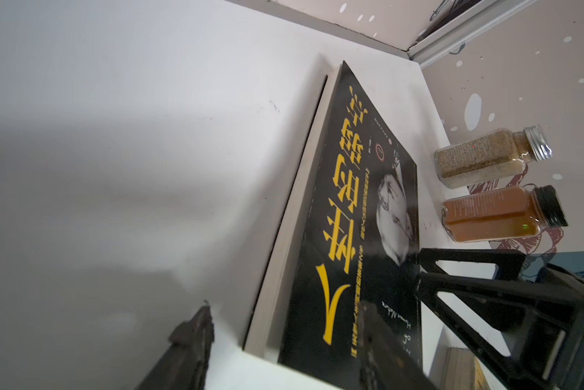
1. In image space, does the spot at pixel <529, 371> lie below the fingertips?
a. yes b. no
a
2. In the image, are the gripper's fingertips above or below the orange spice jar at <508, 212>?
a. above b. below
b
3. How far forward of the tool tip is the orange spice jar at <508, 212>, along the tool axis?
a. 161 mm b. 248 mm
a
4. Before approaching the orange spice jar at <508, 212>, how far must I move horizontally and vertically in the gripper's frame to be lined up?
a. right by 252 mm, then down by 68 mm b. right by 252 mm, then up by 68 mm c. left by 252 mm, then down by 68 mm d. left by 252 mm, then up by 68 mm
a
